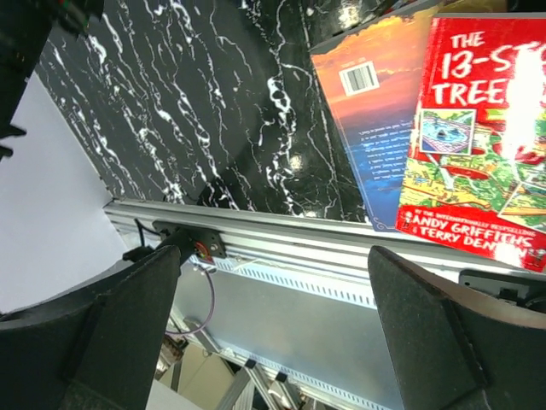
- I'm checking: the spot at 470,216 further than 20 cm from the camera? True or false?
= true
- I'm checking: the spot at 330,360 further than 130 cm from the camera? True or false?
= false
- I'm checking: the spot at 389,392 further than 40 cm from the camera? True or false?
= true
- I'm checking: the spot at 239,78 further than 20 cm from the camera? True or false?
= true
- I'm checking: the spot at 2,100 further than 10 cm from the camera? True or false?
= true
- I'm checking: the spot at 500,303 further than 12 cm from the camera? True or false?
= false
